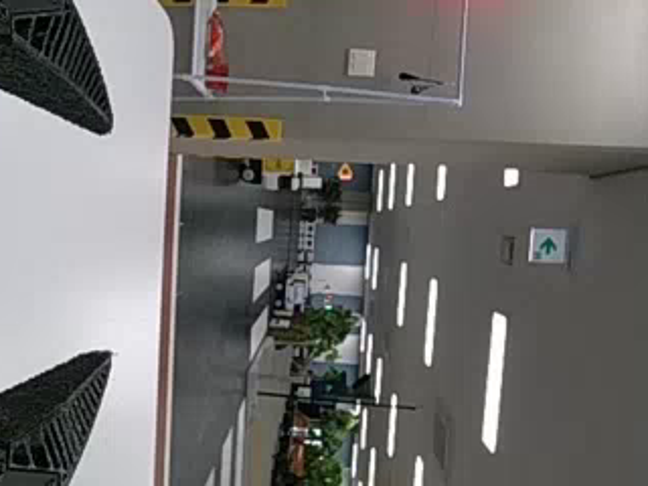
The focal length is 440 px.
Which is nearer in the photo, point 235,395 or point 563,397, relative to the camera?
point 563,397

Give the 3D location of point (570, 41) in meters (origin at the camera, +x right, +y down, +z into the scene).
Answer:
(1.107, -0.913, 2.067)

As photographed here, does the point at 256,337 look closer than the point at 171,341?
No

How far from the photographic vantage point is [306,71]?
6.869ft

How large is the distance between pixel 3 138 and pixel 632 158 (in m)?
2.702

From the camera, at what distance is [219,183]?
4.278m

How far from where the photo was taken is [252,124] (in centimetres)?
210.0

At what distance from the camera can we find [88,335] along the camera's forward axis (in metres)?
0.423

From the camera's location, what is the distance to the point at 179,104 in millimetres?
2088

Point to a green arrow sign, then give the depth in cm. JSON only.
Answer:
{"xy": [549, 246], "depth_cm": 305.6}

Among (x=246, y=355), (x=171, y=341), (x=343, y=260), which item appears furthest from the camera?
(x=343, y=260)

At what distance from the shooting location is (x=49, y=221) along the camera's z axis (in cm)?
35.0

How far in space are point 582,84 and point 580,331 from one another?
1.629 meters

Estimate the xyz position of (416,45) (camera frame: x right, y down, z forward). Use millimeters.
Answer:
(425, -923, 2079)

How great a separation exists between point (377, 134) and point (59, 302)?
6.189 ft

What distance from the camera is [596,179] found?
2855 mm

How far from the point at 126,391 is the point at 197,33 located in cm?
160.6

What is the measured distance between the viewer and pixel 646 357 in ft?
7.768
